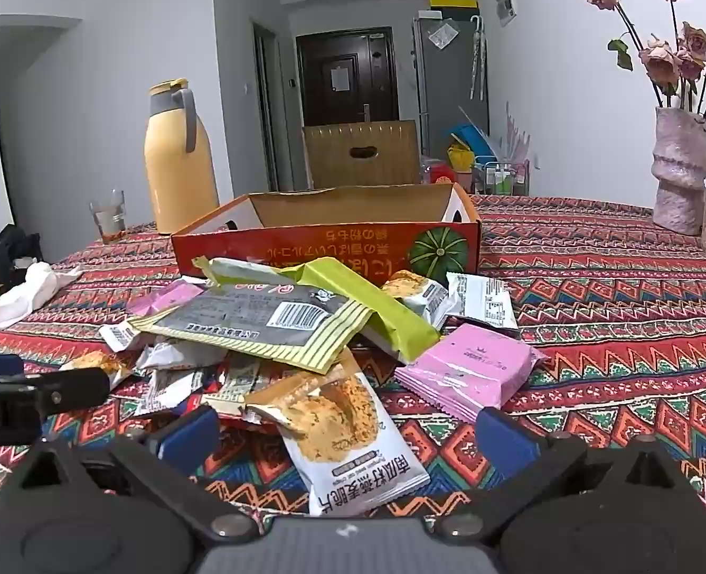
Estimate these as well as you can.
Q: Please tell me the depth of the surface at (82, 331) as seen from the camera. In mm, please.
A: 368 millimeters
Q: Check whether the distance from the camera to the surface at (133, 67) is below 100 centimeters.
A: No
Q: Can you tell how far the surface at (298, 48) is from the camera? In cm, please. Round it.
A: 425 centimeters
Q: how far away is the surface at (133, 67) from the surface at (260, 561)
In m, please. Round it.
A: 3.52 meters
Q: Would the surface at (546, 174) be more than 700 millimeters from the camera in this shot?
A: Yes
